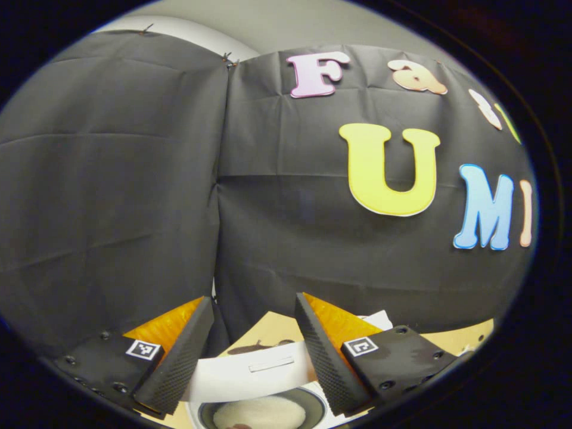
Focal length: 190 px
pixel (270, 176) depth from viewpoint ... 70.3 centimeters
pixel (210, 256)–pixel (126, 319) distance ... 49.5 centimeters
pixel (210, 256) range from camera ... 77.2 centimeters
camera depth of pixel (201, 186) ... 71.2 centimeters
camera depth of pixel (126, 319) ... 40.9 centimeters
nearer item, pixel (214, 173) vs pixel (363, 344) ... pixel (363, 344)
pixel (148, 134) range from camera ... 48.0 centimeters
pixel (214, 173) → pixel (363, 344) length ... 82.7 centimeters
